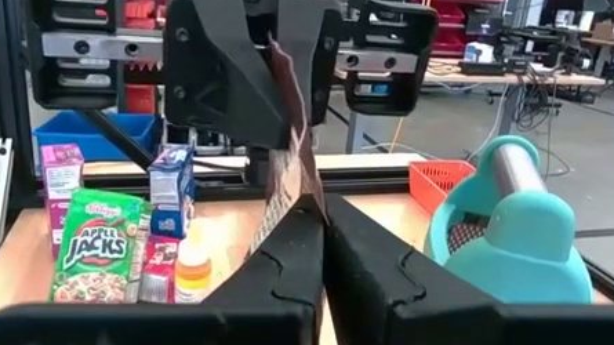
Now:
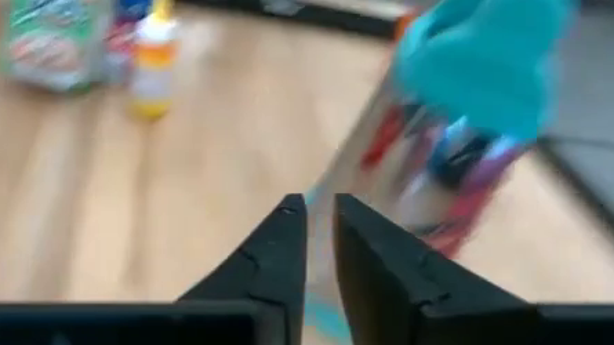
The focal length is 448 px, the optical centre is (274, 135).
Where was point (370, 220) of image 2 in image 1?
on the gripper
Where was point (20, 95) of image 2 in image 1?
hidden
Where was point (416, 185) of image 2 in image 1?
out of view
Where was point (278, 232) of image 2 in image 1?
on the gripper
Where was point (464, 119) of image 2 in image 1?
hidden
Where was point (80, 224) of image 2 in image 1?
out of view
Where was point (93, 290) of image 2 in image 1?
out of view
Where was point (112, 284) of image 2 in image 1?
out of view
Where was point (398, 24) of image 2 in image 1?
[408, 173]
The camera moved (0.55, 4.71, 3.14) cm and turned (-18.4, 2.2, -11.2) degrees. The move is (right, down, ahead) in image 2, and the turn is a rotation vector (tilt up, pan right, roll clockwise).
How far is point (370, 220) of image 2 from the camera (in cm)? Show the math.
Match in image 1: it moves with the camera, so can't triangulate
Estimated depth ~ 8.8 cm
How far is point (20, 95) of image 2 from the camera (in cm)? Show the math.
Match in image 1: hidden, so can't triangulate
Estimated depth ~ 41.0 cm
